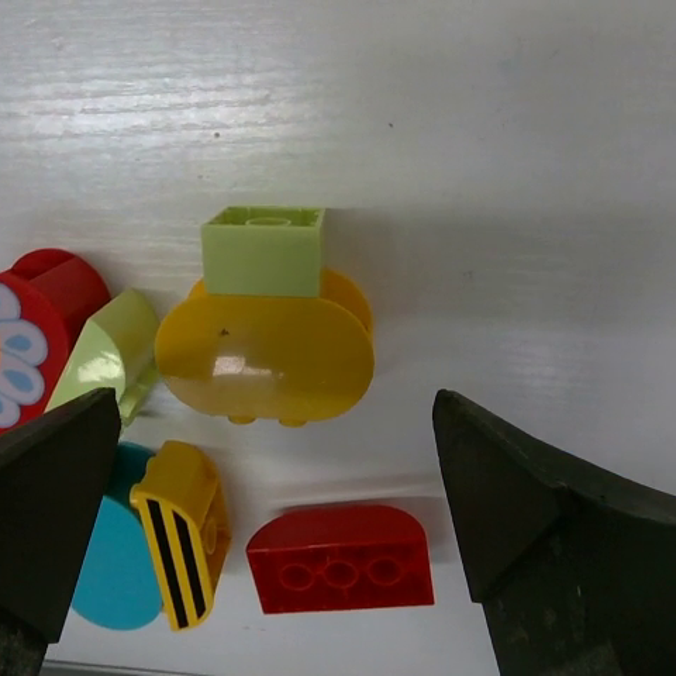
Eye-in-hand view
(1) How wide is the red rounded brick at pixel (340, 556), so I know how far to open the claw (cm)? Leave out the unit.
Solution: 3.8
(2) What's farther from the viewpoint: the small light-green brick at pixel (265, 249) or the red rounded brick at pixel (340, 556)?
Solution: red rounded brick
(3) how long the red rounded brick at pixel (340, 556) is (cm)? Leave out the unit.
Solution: 6.3
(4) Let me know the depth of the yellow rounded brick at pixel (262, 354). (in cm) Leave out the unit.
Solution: 15.6
